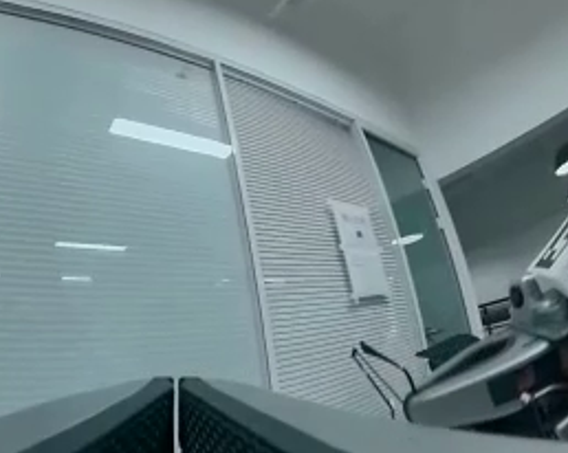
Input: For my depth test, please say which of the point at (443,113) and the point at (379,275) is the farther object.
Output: point at (443,113)
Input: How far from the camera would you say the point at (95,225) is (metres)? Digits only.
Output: 0.8
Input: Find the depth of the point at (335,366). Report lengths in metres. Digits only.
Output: 1.3
